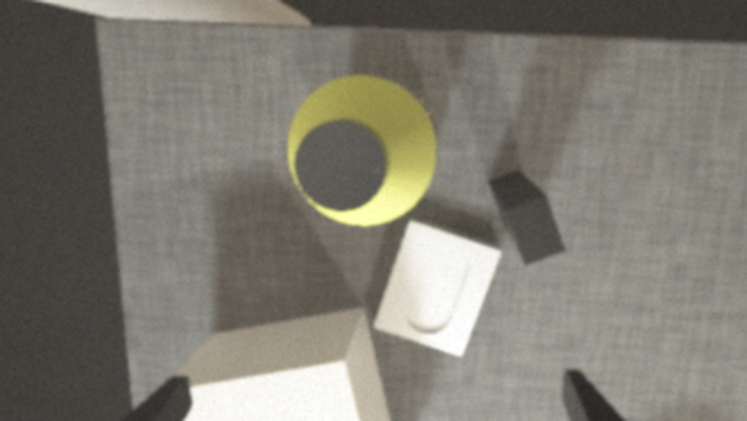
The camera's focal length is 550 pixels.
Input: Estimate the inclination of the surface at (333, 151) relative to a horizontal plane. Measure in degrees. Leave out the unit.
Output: 0
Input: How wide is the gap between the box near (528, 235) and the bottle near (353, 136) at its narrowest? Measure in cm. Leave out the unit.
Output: 3.8
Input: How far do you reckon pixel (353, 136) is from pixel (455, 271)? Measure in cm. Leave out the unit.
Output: 19.0
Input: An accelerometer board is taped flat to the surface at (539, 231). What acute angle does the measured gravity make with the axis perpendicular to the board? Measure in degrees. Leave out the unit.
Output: 0
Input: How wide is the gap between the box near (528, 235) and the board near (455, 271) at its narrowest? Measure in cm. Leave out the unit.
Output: 1.4
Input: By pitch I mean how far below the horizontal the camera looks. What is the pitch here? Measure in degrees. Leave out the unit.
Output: 77
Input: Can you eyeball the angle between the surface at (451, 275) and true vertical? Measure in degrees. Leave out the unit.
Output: 89
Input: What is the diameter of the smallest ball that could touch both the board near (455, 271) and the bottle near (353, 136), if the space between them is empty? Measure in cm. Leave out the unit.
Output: 2.3
